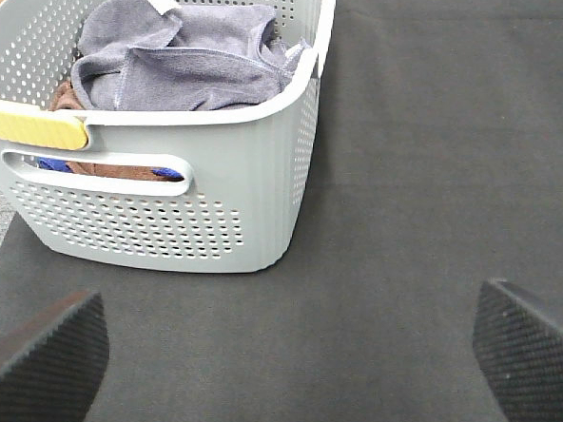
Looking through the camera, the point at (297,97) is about 26.1 centimetres away.
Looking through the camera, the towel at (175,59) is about 42.7 centimetres away.
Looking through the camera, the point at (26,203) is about 35.1 centimetres away.
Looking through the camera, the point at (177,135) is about 26.4 centimetres away.
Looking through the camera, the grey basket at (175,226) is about 34.5 centimetres away.
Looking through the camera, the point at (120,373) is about 36.4 centimetres away.
